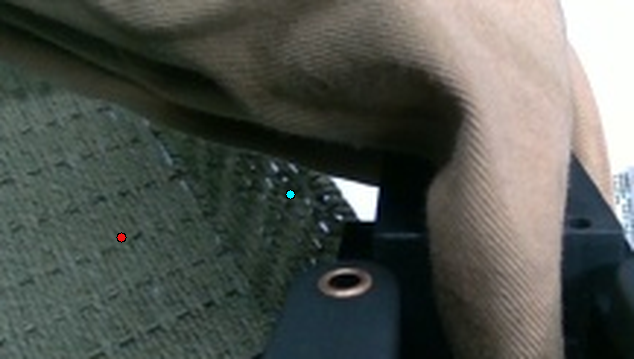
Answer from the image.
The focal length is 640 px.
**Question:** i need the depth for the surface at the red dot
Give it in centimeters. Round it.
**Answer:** 32

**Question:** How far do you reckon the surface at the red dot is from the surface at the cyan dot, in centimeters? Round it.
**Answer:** 12

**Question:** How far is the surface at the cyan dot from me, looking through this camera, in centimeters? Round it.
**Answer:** 25

